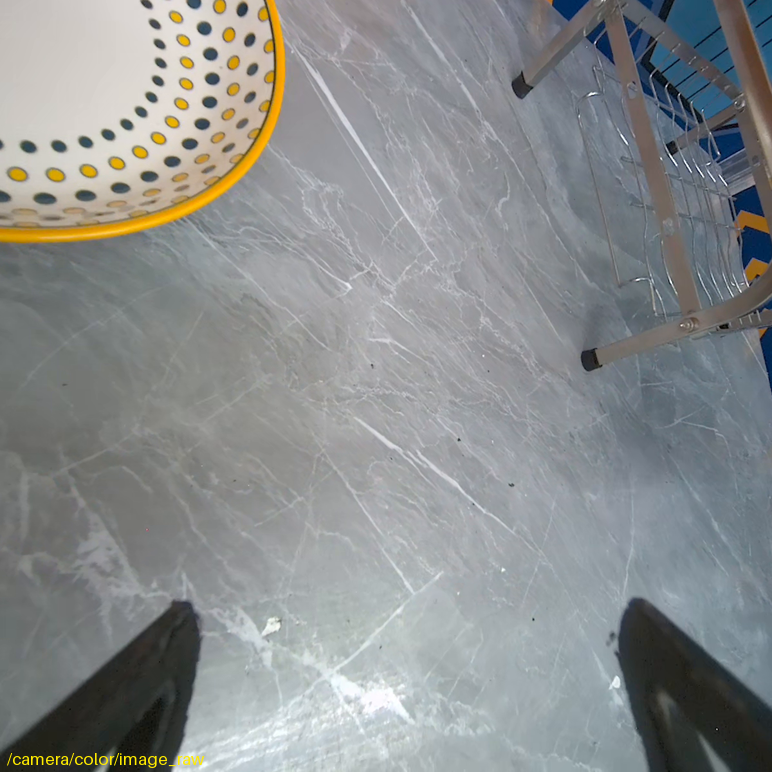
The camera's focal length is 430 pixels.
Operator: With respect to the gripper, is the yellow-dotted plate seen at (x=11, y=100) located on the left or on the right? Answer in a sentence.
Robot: Relative to the end effector, the yellow-dotted plate seen at (x=11, y=100) falls on the left.
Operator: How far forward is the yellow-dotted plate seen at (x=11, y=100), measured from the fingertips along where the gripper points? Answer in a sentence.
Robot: Ignoring sideways offset, the yellow-dotted plate seen at (x=11, y=100) is ahead of the fingertips along the gripper's axis by 0.120 m.
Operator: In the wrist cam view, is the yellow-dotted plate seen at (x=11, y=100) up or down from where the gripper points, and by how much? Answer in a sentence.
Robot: In the end effector frame, the vertical misalignment between the approach axis and the yellow-dotted plate seen at (x=11, y=100) is 0.102 m up.
